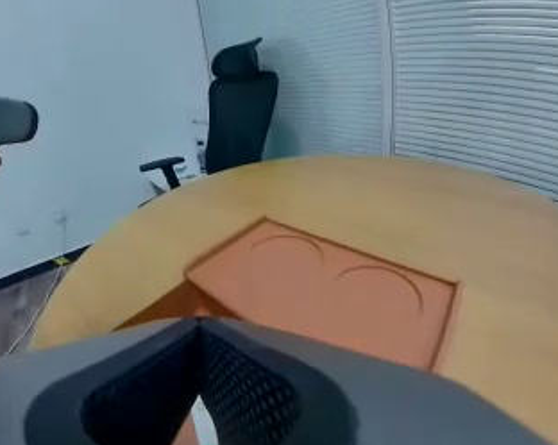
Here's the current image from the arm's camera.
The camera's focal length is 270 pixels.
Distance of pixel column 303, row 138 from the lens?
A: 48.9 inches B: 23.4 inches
A
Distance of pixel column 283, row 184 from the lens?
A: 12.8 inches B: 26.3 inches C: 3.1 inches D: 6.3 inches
B
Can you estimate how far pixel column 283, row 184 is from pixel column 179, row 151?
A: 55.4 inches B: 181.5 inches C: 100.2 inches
A
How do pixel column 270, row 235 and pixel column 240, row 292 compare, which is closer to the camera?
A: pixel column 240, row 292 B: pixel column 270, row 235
A
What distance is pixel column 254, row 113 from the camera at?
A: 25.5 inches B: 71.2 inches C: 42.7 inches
C
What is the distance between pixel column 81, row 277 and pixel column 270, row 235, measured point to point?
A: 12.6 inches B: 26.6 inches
A
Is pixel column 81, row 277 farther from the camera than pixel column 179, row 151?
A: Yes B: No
B
